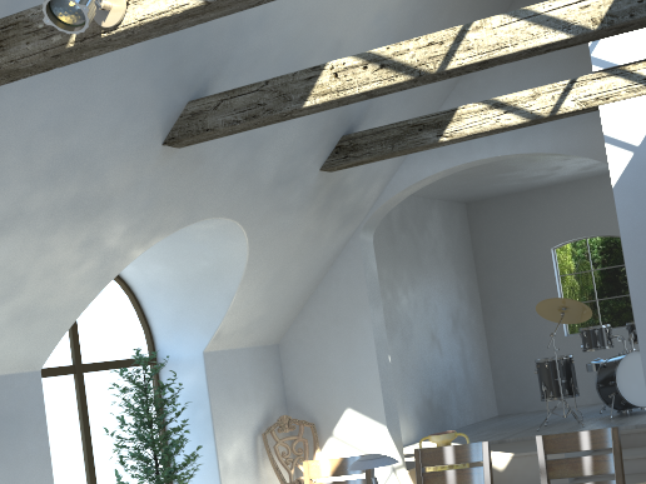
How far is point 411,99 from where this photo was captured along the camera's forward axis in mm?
9308

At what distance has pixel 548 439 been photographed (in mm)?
5910

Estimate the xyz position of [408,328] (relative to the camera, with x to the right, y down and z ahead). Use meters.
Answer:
(1.01, 1.02, 13.05)

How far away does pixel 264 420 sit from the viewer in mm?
10186

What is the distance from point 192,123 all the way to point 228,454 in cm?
359

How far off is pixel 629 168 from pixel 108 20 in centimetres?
417

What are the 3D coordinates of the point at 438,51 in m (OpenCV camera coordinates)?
(0.66, -1.08, 6.28)

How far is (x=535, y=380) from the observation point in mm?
14667

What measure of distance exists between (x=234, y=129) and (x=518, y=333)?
28.2 feet

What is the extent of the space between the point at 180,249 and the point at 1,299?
7.12 ft

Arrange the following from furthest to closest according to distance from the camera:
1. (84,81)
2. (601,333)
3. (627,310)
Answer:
(627,310) > (601,333) > (84,81)

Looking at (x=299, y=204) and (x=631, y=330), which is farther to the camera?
(x=631, y=330)

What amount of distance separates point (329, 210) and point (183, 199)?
2.00m

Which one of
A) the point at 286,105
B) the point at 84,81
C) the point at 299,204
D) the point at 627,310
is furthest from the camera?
the point at 627,310

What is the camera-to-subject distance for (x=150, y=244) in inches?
312

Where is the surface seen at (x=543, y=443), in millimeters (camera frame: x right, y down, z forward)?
(1192, 1090, 5908)

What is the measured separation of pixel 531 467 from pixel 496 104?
3663 mm

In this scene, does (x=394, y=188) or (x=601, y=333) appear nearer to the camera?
(x=394, y=188)

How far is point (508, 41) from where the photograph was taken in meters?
6.07

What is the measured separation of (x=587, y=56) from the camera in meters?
9.14

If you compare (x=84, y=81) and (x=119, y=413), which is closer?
(x=84, y=81)

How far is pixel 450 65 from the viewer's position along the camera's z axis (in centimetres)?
625

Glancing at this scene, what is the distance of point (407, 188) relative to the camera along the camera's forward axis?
9990 mm
